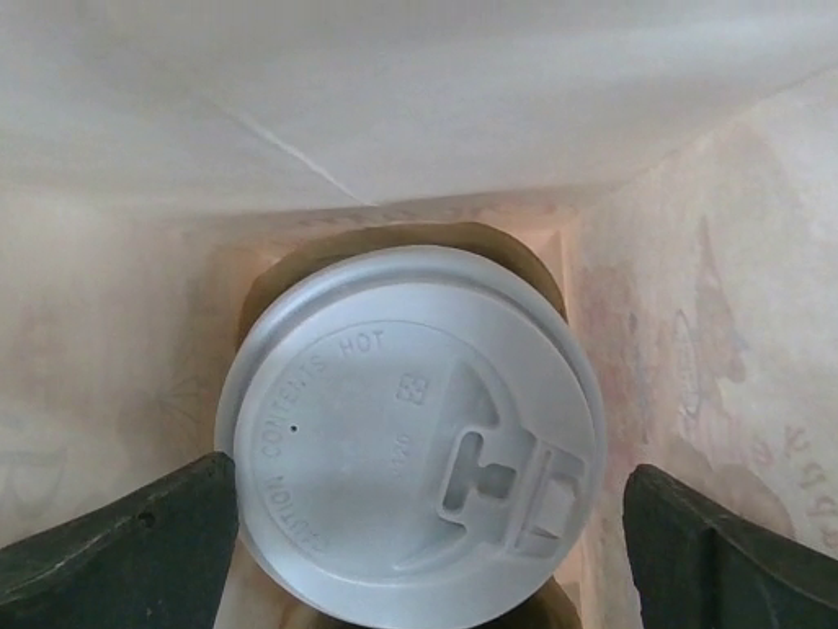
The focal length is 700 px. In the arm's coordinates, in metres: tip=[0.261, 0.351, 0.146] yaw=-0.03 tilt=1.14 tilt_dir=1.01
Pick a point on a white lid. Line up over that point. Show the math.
White lid: at (409, 432)
Where the gripper would land: (428, 472)
Error right in the picture ~ -0.007 m
Error up in the picture ~ 0.009 m
Picture right, in the arm's axes = (cos(yaw), sin(yaw)) = (cos(-0.03), sin(-0.03)) = (1.000, -0.030)
Picture up, in the arm's axes = (-sin(yaw), cos(yaw)) = (0.030, 1.000)
Move = error right * picture right + error up * picture up = -0.007 * (1.000, -0.030) + 0.009 * (0.030, 1.000) = (-0.007, 0.009) m
Goal = tip + move = (0.261, 0.351) + (-0.007, 0.009) = (0.254, 0.360) m
Length of the move = sqrt((-0.007)**2 + 0.009**2) = 0.011 m
Lined up already (within 0.02 m)? 0.011 < 0.02, so yes
